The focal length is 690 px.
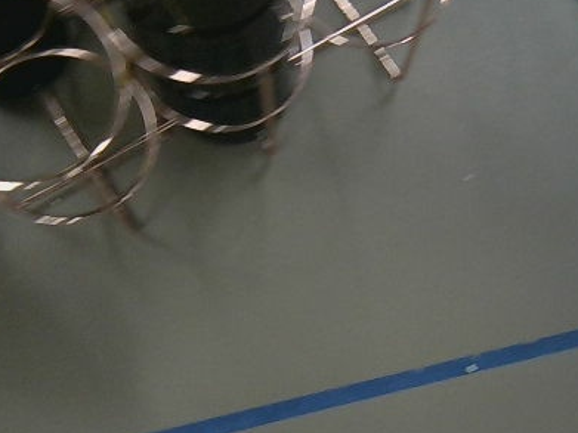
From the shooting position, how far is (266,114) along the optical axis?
1.165ft

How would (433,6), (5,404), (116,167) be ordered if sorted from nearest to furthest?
(5,404) → (116,167) → (433,6)

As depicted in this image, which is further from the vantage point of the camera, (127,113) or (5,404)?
(127,113)

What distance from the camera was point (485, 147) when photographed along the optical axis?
1.295 ft

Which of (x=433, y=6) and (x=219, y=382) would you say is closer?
(x=219, y=382)

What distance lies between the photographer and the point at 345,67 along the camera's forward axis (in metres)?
0.404

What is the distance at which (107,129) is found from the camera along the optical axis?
39.1 centimetres

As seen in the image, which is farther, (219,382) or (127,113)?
(127,113)

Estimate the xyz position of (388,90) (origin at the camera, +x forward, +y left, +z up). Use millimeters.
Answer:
(401, -58, 73)

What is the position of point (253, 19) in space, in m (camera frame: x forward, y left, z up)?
(0.277, 0.014, 0.077)

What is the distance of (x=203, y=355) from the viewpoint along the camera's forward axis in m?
0.365

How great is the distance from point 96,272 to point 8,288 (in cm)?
4.6

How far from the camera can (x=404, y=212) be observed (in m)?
0.385

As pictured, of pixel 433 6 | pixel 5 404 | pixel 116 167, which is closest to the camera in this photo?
pixel 5 404

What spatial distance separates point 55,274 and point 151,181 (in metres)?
0.071

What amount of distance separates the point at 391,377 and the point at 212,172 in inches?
5.89

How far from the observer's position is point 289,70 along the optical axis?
1.110ft

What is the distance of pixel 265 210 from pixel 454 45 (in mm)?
151

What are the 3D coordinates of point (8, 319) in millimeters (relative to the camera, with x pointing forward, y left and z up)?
(368, 146, -54)

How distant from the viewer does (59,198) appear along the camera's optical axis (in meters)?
0.382

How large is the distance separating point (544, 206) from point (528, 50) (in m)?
0.096

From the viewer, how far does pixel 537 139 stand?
396mm
